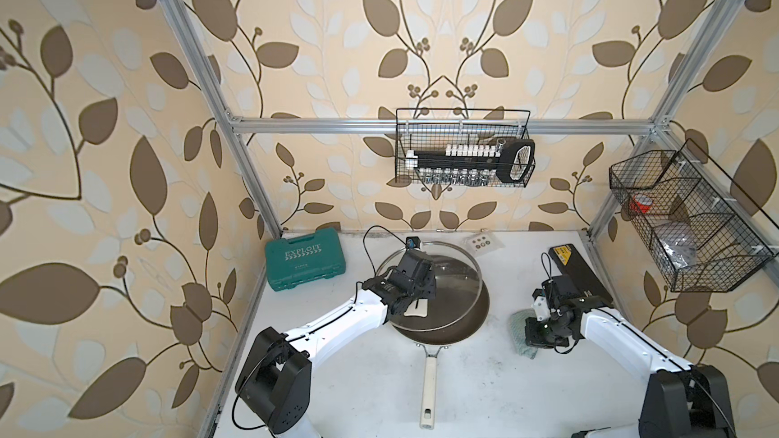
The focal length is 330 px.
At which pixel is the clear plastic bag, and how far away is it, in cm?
(681, 249), 74.3 cm
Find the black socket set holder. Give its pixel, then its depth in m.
(513, 160), 0.853 m
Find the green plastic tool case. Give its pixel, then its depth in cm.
(295, 259), 108.5 cm
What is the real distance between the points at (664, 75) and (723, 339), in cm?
66.2
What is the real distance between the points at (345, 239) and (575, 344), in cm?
83.1
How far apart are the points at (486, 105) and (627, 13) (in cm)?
35.2
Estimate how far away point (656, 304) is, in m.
0.955
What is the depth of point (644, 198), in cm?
88.4
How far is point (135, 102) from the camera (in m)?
0.653
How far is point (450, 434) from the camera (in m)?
0.804
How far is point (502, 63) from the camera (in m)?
0.826
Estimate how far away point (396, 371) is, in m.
0.898
